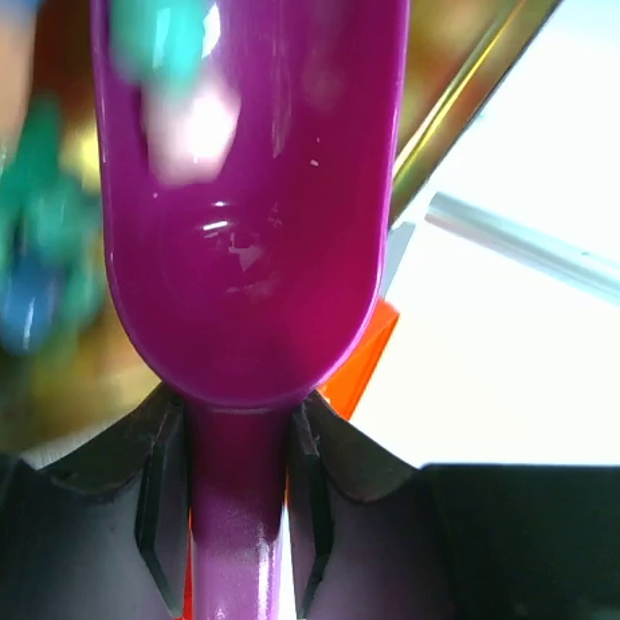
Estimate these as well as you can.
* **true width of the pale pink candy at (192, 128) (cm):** 2.0
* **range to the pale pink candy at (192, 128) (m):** 0.114
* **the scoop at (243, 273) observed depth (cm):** 12.8
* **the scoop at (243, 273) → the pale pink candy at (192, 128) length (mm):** 35
